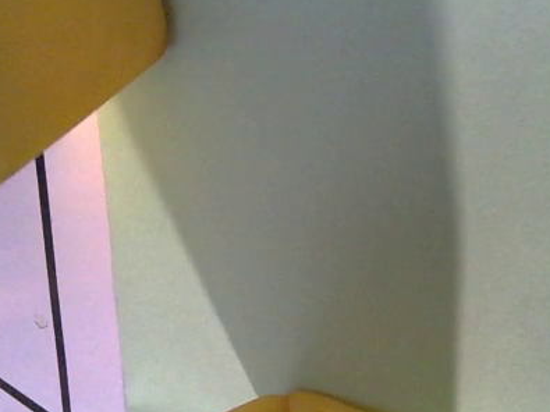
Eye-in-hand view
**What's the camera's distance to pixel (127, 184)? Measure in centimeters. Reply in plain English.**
In this image, the depth of pixel (127, 184) is roughly 11cm.

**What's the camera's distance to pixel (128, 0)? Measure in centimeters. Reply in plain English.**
In this image, the depth of pixel (128, 0) is roughly 8cm.

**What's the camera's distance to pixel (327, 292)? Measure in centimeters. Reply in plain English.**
In this image, the depth of pixel (327, 292) is roughly 8cm.

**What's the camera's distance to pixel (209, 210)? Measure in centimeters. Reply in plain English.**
In this image, the depth of pixel (209, 210) is roughly 10cm.

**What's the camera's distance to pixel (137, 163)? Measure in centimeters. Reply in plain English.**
In this image, the depth of pixel (137, 163) is roughly 10cm.

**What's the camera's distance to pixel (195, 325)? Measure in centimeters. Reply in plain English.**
In this image, the depth of pixel (195, 325) is roughly 10cm.

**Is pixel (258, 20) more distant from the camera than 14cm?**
no

